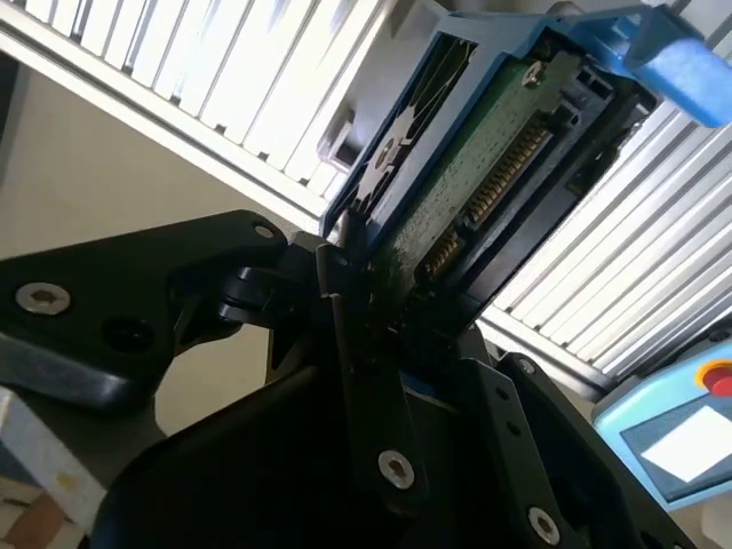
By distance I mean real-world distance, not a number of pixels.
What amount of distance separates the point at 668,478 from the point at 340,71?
0.566 m

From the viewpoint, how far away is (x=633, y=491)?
88mm

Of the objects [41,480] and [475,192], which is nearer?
[41,480]

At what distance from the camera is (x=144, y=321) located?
72 millimetres

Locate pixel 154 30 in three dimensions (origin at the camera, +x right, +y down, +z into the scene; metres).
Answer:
(-0.161, -0.186, 0.345)

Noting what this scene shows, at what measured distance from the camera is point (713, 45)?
1.077 feet

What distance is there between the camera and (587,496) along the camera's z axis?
90mm

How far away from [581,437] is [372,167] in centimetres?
11.6

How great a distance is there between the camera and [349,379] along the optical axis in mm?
80

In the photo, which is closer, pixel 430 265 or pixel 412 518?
pixel 412 518

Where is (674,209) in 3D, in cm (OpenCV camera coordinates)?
(27.0, -5.4, 39.0)

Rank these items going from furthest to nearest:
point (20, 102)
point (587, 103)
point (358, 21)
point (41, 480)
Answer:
1. point (20, 102)
2. point (358, 21)
3. point (587, 103)
4. point (41, 480)

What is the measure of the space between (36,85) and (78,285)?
1.436 metres

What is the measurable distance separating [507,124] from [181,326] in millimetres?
84

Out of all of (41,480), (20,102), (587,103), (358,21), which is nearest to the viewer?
(41,480)

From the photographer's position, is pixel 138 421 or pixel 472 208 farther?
pixel 472 208

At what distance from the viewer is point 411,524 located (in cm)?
6.2

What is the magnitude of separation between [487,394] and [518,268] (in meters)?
0.031

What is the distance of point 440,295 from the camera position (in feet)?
0.358

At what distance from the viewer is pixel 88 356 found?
0.063 m

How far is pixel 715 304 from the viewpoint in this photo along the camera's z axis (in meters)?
0.436

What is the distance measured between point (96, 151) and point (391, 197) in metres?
1.371

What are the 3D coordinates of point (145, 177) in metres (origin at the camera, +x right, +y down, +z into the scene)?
(-0.616, -0.266, 1.273)
